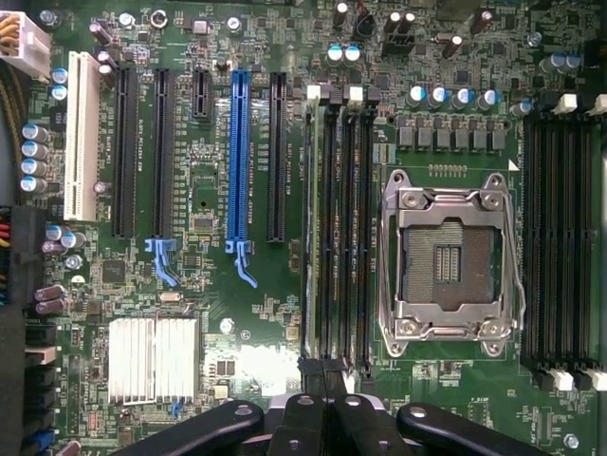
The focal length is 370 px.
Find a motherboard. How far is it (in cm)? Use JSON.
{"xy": [277, 182], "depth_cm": 20.4}
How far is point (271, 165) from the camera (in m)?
0.205
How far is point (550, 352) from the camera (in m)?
0.208
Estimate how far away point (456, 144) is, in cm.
20.5
